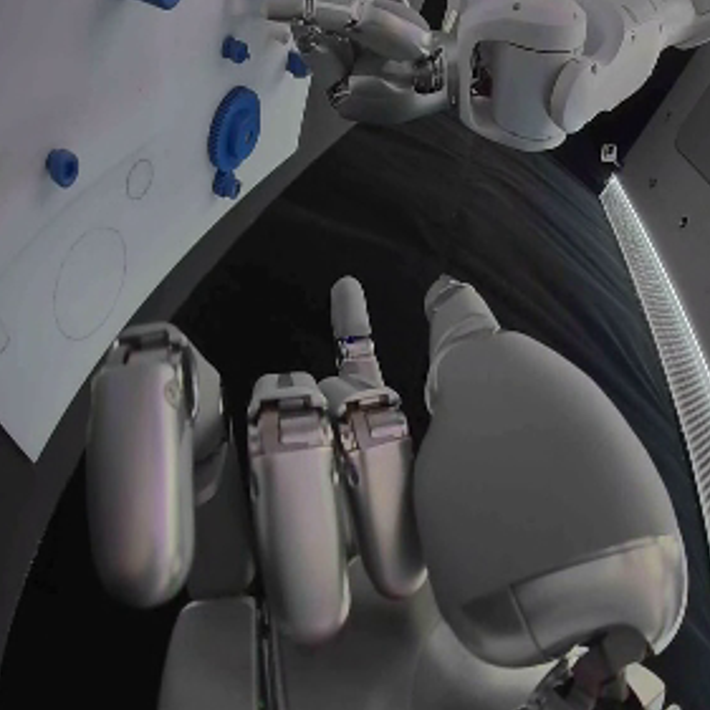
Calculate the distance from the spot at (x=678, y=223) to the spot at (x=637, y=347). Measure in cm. 94.1
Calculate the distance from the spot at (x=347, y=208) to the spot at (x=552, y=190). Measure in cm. 170.4
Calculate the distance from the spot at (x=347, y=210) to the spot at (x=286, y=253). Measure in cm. 27.2
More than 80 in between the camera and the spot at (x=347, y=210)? No.
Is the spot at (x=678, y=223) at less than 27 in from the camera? No.
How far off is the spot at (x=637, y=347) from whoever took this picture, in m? 1.319
